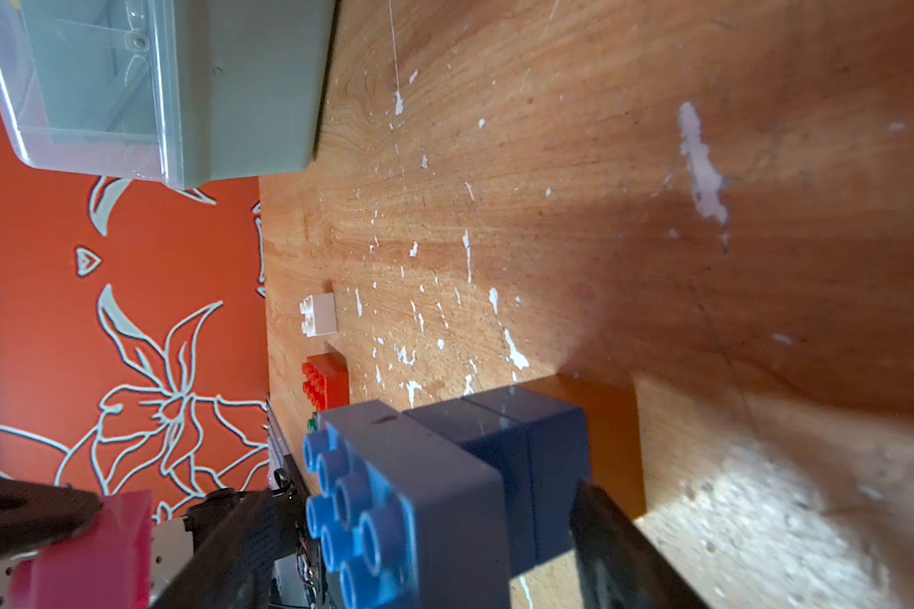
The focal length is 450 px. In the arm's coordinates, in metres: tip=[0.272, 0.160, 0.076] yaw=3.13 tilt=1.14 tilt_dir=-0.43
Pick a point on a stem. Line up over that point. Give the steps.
Stem: pixel (519, 477)
Where the gripper would land: (522, 482)
Gap right in the image ≈ 0.001 m
Gap up in the image ≈ 0.002 m
Image right, in the arm's axes = (cos(yaw), sin(yaw)) = (cos(3.13), sin(3.13)) = (-1.000, 0.012)
Image up, in the arm's axes = (-sin(yaw), cos(yaw)) = (-0.012, -1.000)
Move = gap right * image right + gap up * image up = 0.001 * (-1.000, 0.012) + 0.002 * (-0.012, -1.000) = (-0.001, -0.002) m
Goal = tip + move = (0.272, 0.160) + (-0.001, -0.002) = (0.271, 0.158) m
Distance to move = sqrt((-0.001)^2 + (-0.002)^2) = 0.002 m
Already lined up (within 0.02 m)? 0.002 < 0.02, so yes
